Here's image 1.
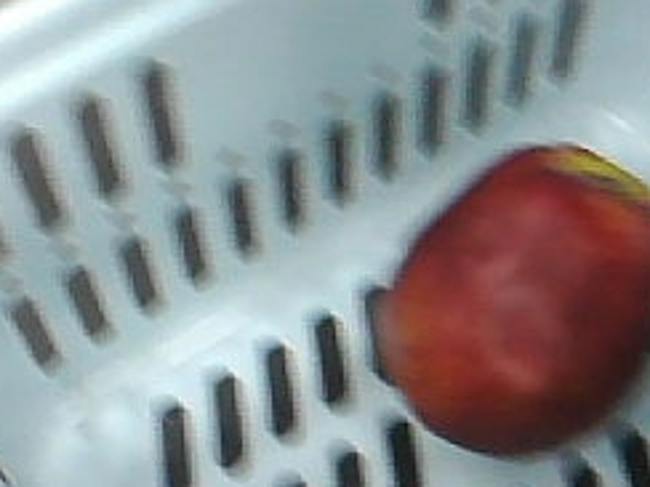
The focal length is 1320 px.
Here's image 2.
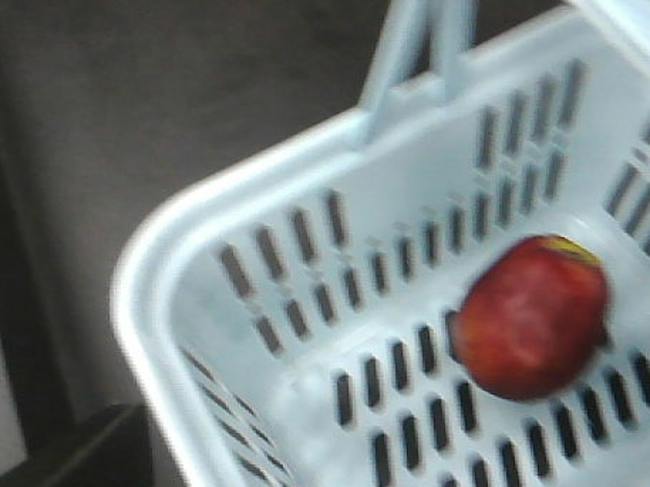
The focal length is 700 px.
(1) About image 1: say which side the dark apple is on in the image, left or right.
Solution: Right.
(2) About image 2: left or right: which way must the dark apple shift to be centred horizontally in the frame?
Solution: Left.
